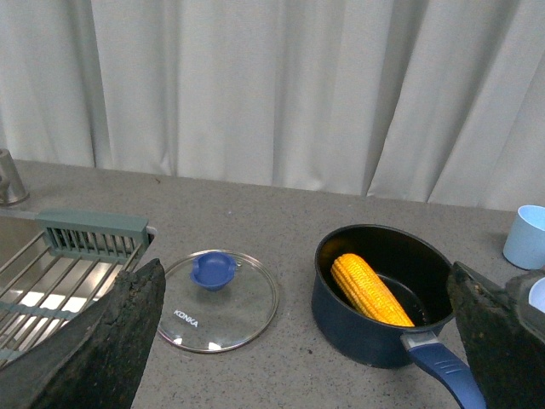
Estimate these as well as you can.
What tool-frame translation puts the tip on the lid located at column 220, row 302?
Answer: 7.9 cm to the left / 26.7 cm down / 25.1 cm forward
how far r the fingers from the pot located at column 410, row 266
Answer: approximately 41.0 cm
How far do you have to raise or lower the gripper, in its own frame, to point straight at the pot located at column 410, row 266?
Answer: 23.3 cm down
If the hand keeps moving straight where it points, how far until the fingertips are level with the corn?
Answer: approximately 22.1 cm
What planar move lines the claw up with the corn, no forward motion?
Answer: 10.7 cm to the right / 22.5 cm down
